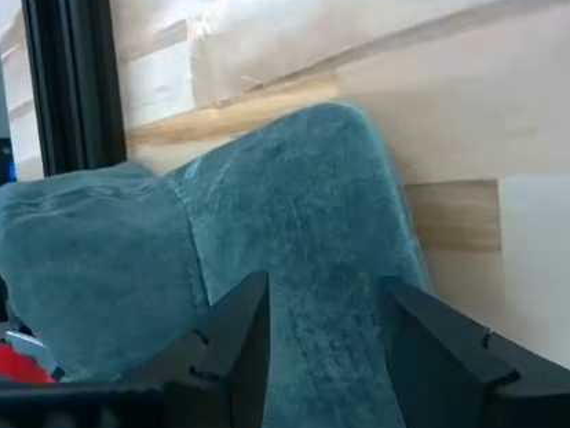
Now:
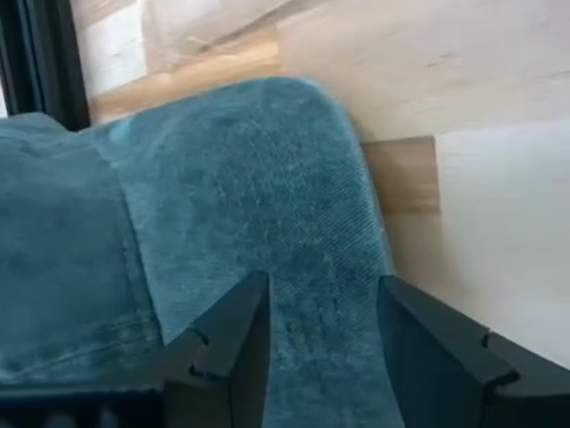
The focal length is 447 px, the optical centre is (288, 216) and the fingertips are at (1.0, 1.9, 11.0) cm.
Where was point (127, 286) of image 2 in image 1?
[193, 310]
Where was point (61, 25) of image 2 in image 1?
[105, 60]
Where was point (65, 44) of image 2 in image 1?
[108, 78]
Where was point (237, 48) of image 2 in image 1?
[293, 89]
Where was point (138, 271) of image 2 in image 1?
[201, 295]
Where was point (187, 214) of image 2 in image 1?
[240, 239]
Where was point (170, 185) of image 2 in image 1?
[226, 214]
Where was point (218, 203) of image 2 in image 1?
[265, 228]
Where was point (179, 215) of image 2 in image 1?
[233, 241]
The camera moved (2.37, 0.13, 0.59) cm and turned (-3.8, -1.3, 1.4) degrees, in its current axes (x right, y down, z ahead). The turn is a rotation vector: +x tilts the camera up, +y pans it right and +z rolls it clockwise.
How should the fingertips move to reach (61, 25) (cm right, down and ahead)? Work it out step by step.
In image 1: (105, 60)
Lens distortion: small
With the camera's turn undone = (105, 60) rotated by (3.8, 1.3, -1.4) degrees = (108, 32)
Disparity in x = 108 - 61 = 47 px
Pixels from centre = 108 - 288 = -180 px
Depth = (focal length × move right - pixels from centre × move ahead) / disparity = (447 × 2.37 - (-180) × 0.59) / 47 = (1059.39 - (-106.2)) / 47 = 1165.59 / 47 = 24.8 cm
Right of the camera ≈ -12.7 cm
Down from the camera ≈ -10.8 cm
Offset = (right, down, depth) - fingertips = (-12.7, -10.8, 24.8) - (1.0, 1.9, 11.0) = (-13.7, -12.7, 13.8) cm
Would the fingertips close on that exact spot? no
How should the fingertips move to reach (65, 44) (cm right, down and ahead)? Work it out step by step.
In image 1: (108, 78)
Lens distortion: small
With the camera's turn undone = (108, 78) rotated by (3.8, 1.3, -1.4) degrees = (112, 51)
Disparity in x = 112 - 65 = 47 px
Pixels from centre = 112 - 288 = -176 px
Depth = (focal length × move right - pixels from centre × move ahead) / disparity = (447 × 2.37 - (-176) × 0.59) / 47 = (1059.39 - (-103.84)) / 47 = 1163.23 / 47 = 24.7 cm
Right of the camera ≈ -12.5 cm
Down from the camera ≈ -9.6 cm
Offset = (right, down, depth) - fingertips = (-12.5, -9.6, 24.7) - (1.0, 1.9, 11.0) = (-13.5, -11.5, 13.7) cm
Would the fingertips close on that exact spot? no
